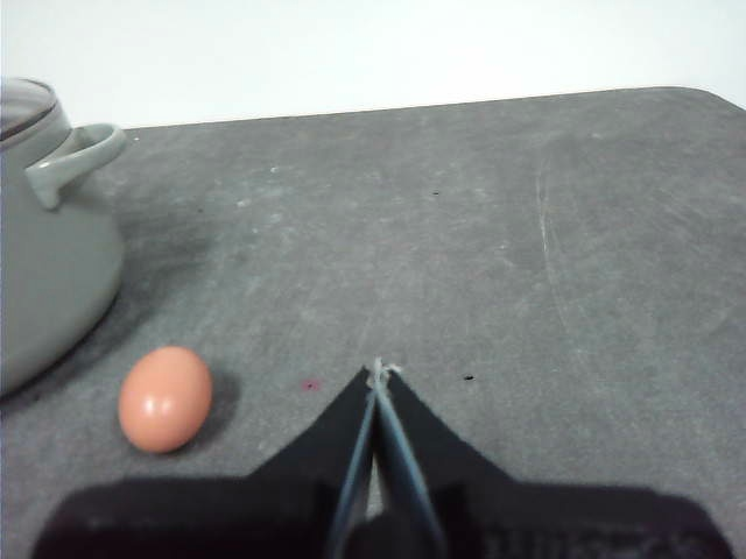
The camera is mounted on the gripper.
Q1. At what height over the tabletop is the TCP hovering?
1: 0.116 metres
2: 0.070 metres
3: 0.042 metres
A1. 1

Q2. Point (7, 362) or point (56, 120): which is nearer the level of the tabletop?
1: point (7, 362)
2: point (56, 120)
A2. 1

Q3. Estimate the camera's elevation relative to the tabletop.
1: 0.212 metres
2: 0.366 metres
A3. 1

